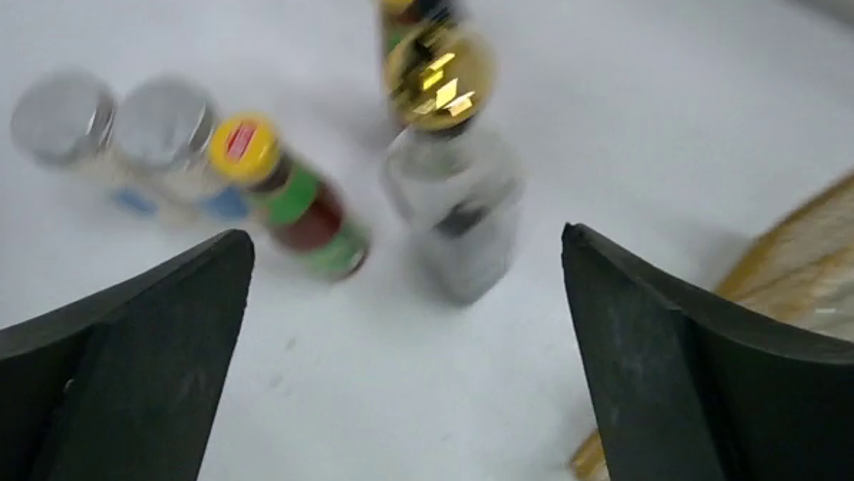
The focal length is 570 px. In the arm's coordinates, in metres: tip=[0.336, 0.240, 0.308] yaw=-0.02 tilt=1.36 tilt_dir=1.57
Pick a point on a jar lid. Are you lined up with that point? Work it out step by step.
Jar lid: at (243, 150)
Where the gripper would land if lowered straight down: (456, 382)
Offset right in the image ≈ -0.089 m
Offset up in the image ≈ 0.080 m
Image right, in the arm's axes = (cos(yaw), sin(yaw)) = (cos(-0.02), sin(-0.02)) = (1.000, -0.020)
Image up, in the arm's axes = (-sin(yaw), cos(yaw)) = (0.020, 1.000)
Move = offset right · image right + offset up · image up = -0.089 · (1.000, -0.020) + 0.080 · (0.020, 1.000) = (-0.087, 0.082) m
New position = tip + move = (0.336, 0.240) + (-0.087, 0.082) = (0.249, 0.322) m
Distance to move = √((-0.087)² + 0.082²) = 0.120 m
Lined up (within 0.02 m)? 0.120 ≥ 0.02, so no
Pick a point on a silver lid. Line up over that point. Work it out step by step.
Silver lid: at (65, 114)
Where the gripper would land if lowered straight down: (456, 382)
Offset right in the image ≈ -0.222 m
Offset up in the image ≈ 0.136 m
Image right, in the arm's axes = (cos(yaw), sin(yaw)) = (cos(-0.02), sin(-0.02)) = (1.000, -0.020)
Image up, in the arm's axes = (-sin(yaw), cos(yaw)) = (0.020, 1.000)
Move = offset right · image right + offset up · image up = -0.222 · (1.000, -0.020) + 0.136 · (0.020, 1.000) = (-0.219, 0.140) m
New position = tip + move = (0.336, 0.240) + (-0.219, 0.140) = (0.117, 0.380) m
Distance to move = √((-0.219)² + 0.140²) = 0.260 m
Lined up before moving (within 0.02 m)? 0.260 ≥ 0.02, so no
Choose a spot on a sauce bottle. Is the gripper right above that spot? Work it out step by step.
Sauce bottle: at (297, 206)
Where the gripper would land if lowered straight down: (456, 382)
Offset right in the image ≈ -0.076 m
Offset up in the image ≈ 0.073 m
Image right, in the arm's axes = (cos(yaw), sin(yaw)) = (cos(-0.02), sin(-0.02)) = (1.000, -0.020)
Image up, in the arm's axes = (-sin(yaw), cos(yaw)) = (0.020, 1.000)
Move = offset right · image right + offset up · image up = -0.076 · (1.000, -0.020) + 0.073 · (0.020, 1.000) = (-0.075, 0.075) m
New position = tip + move = (0.336, 0.240) + (-0.075, 0.075) = (0.261, 0.315) m
Distance to move = √((-0.075)² + 0.075²) = 0.106 m
Lined up (within 0.02 m)? 0.106 ≥ 0.02, so no
